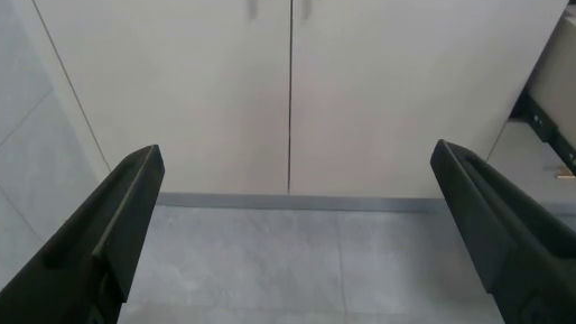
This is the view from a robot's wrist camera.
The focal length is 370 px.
closer to camera (the cabinet doors at x=290, y=56 vs the point at x=396, y=212)	The cabinet doors at x=290, y=56.
the point at x=182, y=321 z distance from camera	77.2 cm.
viewer distance to the floor at x=250, y=268	87.5 cm.
